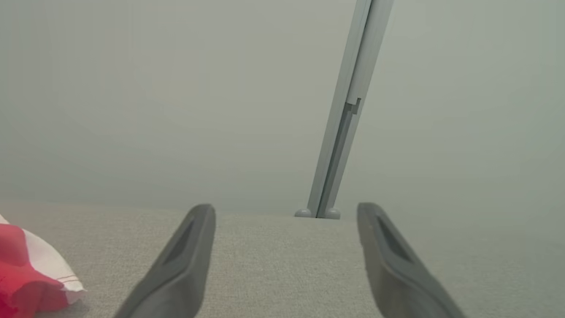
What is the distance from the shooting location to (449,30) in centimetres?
72.9

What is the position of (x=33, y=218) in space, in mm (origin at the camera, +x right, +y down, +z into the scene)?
(-257, 62, 366)

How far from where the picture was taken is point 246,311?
0.28 meters

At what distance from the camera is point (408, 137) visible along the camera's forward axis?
795 mm

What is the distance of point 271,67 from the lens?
66.9 centimetres

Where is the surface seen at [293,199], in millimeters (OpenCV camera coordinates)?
(23, 88, 774)

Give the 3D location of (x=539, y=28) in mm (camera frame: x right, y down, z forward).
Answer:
(553, -282, 763)

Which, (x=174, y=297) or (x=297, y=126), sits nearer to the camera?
(x=174, y=297)

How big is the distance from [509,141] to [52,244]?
0.93 meters

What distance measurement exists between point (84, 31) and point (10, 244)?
46.0 centimetres

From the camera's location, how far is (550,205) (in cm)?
95.0

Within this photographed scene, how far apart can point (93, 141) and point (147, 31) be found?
0.691 feet

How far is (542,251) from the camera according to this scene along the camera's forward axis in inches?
20.57

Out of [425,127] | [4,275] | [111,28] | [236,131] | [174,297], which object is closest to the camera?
[174,297]

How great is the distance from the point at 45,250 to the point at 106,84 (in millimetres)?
430

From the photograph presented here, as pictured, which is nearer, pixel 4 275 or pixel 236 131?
pixel 4 275

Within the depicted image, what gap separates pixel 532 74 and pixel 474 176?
0.26 meters

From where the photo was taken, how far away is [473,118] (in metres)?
0.81

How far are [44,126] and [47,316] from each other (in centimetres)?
46.4

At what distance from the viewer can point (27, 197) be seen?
25.00 inches

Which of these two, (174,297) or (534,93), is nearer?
(174,297)

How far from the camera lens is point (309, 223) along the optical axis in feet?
1.55

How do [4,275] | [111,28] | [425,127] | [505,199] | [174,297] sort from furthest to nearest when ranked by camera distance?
[505,199] > [425,127] > [111,28] > [4,275] > [174,297]
